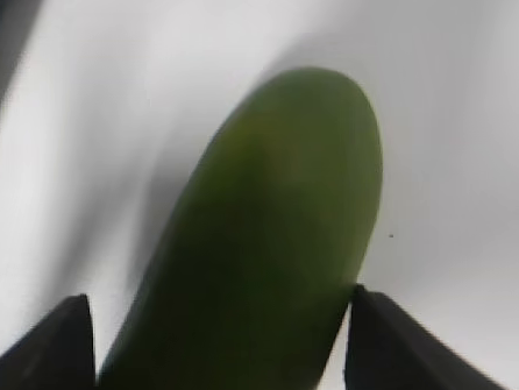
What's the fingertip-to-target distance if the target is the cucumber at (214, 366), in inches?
Around 0.7 inches to the cucumber at (214, 366).
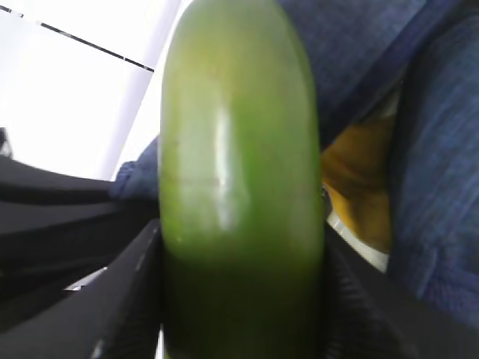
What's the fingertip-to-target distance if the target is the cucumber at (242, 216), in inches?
Around 1.6 inches to the cucumber at (242, 216).
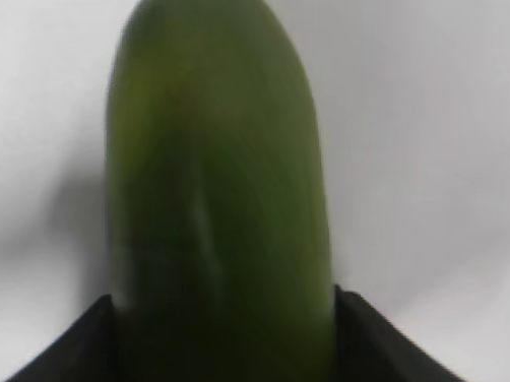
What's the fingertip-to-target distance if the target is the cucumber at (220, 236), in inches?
Around 1.6 inches to the cucumber at (220, 236).
